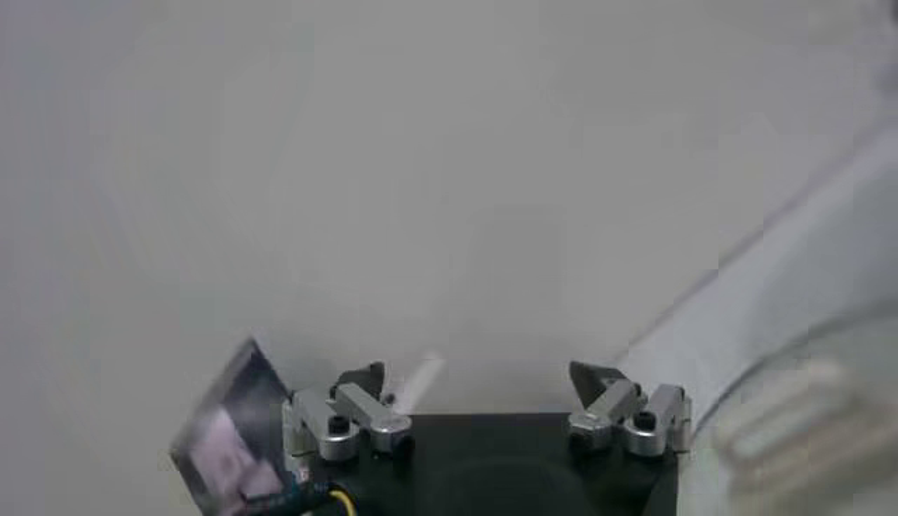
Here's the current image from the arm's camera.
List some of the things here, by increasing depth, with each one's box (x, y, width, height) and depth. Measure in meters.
- clear plastic container: [678, 300, 220, 215], 0.328 m
- dark photo card: [171, 339, 118, 177], 0.828 m

